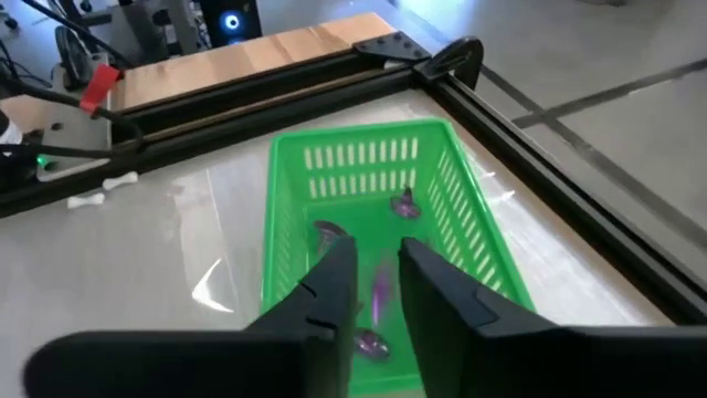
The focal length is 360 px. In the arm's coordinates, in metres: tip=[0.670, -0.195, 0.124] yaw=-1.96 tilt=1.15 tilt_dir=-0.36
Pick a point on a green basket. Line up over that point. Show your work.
Green basket: at (330, 176)
Going straight down, the gripper lands at: (383, 377)
Gap right in the picture ~ -0.028 m
Gap up in the picture ~ 0.116 m
Picture right, in the arm's axes = (cos(yaw), sin(yaw)) = (cos(-1.96), sin(-1.96)) = (-0.379, -0.925)
Picture up, in the arm's axes = (-sin(yaw), cos(yaw)) = (0.925, -0.379)
Move = gap right * picture right + gap up * picture up = -0.028 * (-0.379, -0.925) + 0.116 * (0.925, -0.379) = (0.118, -0.018) m
New position = tip + move = (0.670, -0.195) + (0.118, -0.018) = (0.788, -0.213) m
Length of the move = sqrt(0.118**2 + (-0.018)**2) = 0.119 m
Lined up to begin with (within 0.02 m)? 0.119 >= 0.02, so no
